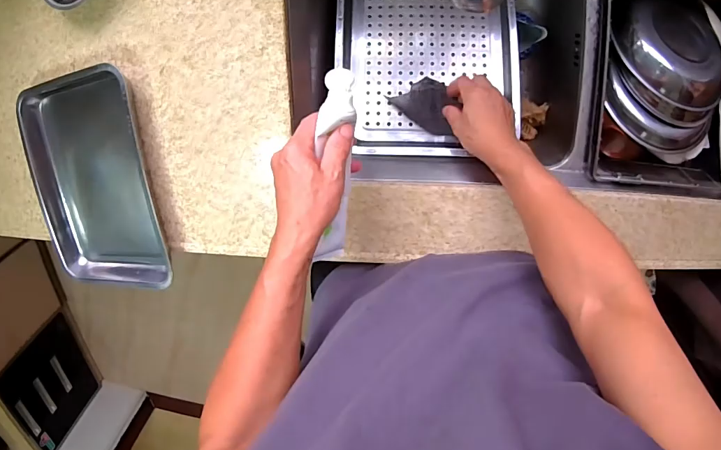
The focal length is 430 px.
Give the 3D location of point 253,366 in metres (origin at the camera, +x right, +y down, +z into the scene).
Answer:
(-0.099, 0.130, 0.374)

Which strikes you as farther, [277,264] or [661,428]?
[277,264]

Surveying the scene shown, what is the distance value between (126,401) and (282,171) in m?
2.37

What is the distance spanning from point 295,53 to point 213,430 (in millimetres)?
438

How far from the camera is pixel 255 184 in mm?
576

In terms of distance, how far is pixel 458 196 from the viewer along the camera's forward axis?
1.777 ft

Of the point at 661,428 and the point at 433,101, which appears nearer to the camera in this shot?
the point at 661,428

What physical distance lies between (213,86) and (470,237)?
1.290 ft

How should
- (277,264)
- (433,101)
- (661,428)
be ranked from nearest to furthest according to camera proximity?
(661,428) < (277,264) < (433,101)

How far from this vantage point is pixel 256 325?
389 mm

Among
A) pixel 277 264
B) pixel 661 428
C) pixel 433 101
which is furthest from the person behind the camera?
pixel 433 101

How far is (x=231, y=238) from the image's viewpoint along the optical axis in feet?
2.02

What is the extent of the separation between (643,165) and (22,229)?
1144 millimetres

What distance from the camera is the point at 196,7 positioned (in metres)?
0.47

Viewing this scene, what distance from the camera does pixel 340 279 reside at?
0.59 m

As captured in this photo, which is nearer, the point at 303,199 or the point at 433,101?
the point at 303,199

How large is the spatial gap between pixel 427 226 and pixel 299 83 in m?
0.25

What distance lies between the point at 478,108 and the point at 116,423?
243.8 cm

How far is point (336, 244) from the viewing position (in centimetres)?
50.7

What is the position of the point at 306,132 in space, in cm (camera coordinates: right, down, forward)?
(-5.3, -9.0, 41.3)

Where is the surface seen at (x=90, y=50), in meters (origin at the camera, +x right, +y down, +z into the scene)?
(-0.401, -0.257, 0.508)

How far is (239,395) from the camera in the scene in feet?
1.19

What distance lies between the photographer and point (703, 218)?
0.49 m
